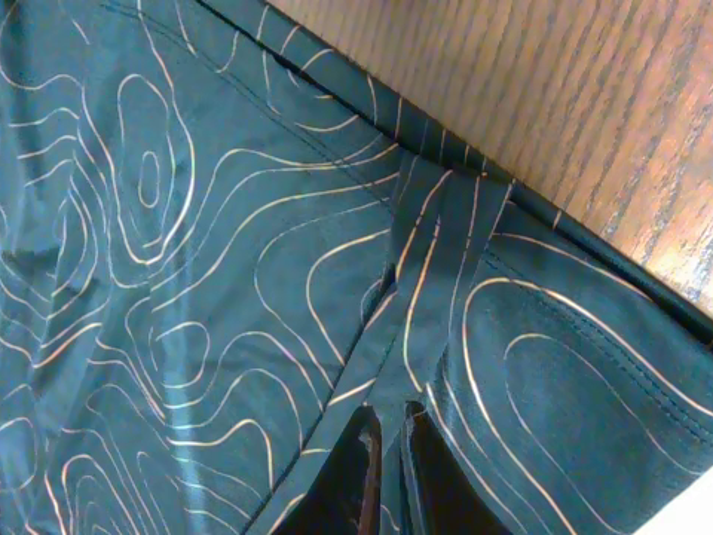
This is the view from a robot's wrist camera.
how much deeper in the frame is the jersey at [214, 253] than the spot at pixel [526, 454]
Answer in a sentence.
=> The range offset of the jersey at [214, 253] beyond the spot at pixel [526, 454] is 65 mm.
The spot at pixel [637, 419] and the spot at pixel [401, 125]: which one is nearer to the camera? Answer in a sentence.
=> Between the spot at pixel [637, 419] and the spot at pixel [401, 125], the one that comes first in depth is the spot at pixel [637, 419].
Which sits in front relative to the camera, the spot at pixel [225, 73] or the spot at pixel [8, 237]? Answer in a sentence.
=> Comparing how far the spot at pixel [225, 73] and the spot at pixel [8, 237] are from the camera, the nearer is the spot at pixel [225, 73].
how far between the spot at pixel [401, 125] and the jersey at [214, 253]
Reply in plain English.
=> Straight-line distance, the spot at pixel [401, 125] to the jersey at [214, 253]: 108 mm.
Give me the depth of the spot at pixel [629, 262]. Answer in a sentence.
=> In camera coordinates, the spot at pixel [629, 262] has a depth of 124 mm.
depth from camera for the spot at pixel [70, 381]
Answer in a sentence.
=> The picture puts the spot at pixel [70, 381] at a depth of 314 mm.
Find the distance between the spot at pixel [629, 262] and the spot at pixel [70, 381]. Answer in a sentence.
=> The segment joining the spot at pixel [629, 262] and the spot at pixel [70, 381] has a length of 325 mm.
